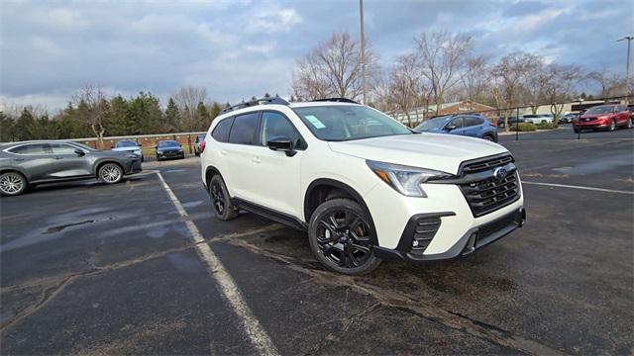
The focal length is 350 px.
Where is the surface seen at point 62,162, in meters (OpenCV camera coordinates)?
(-7.83, -0.47, 10.65)

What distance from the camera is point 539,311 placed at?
2668 millimetres

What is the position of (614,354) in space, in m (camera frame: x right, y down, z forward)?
(1.86, 1.11, 2.16)

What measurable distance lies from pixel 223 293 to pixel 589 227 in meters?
4.58

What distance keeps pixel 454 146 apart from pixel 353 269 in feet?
4.97

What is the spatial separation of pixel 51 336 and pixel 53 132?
5892 centimetres

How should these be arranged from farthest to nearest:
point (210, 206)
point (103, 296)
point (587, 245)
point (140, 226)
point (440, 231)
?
point (210, 206), point (140, 226), point (587, 245), point (103, 296), point (440, 231)

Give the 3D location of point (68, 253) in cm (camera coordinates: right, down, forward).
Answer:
(-324, 99, 451)

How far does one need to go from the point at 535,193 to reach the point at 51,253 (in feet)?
25.9

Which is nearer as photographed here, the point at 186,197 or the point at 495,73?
the point at 186,197

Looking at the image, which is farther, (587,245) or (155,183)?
(155,183)

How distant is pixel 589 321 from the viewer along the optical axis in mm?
2498

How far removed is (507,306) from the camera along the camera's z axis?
276 centimetres

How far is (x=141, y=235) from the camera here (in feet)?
16.8

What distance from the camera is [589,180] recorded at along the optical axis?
7.31m

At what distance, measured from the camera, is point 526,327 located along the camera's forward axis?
2.47m

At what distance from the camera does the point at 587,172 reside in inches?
323

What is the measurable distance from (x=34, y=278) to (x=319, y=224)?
318 cm

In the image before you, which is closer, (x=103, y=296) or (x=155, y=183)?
(x=103, y=296)

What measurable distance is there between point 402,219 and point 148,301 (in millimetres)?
2372

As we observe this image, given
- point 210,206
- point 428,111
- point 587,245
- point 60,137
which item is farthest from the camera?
point 60,137

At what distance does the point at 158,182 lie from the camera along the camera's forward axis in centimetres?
1145

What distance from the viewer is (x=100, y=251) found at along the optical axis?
14.8ft
